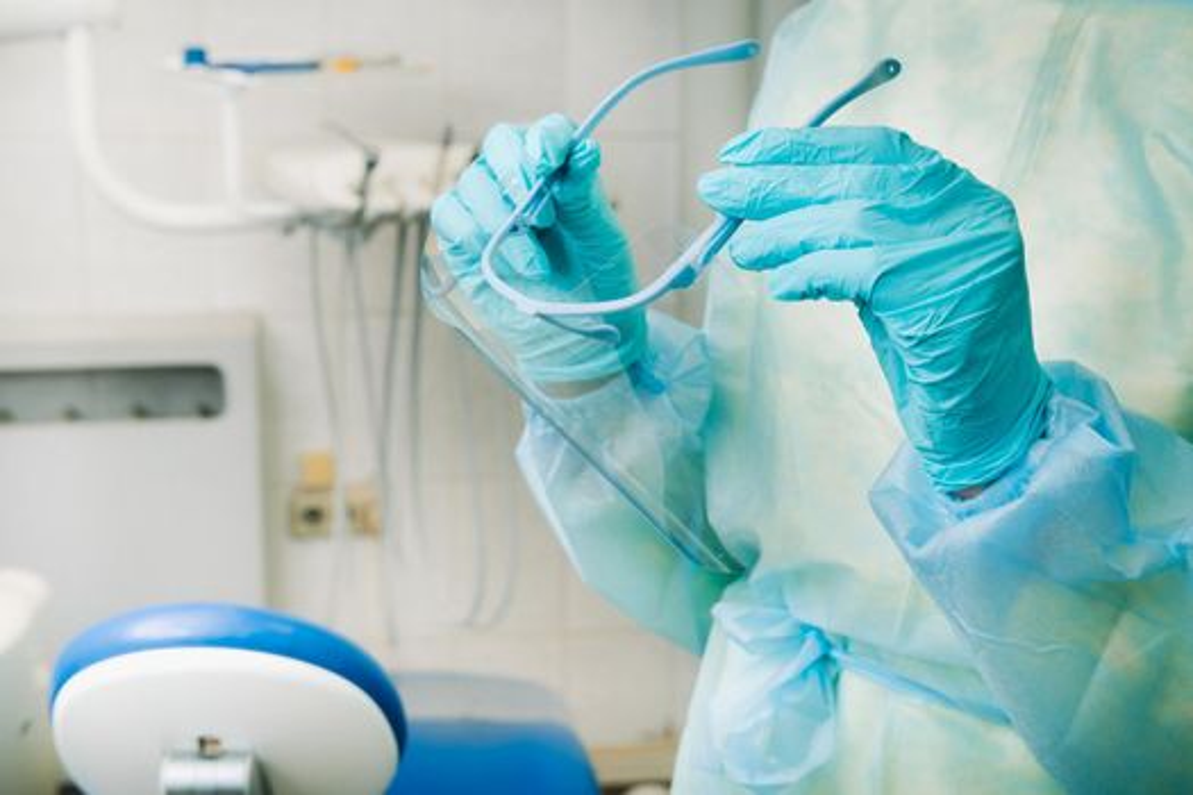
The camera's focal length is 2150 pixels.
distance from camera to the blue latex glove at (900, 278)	105.5 centimetres
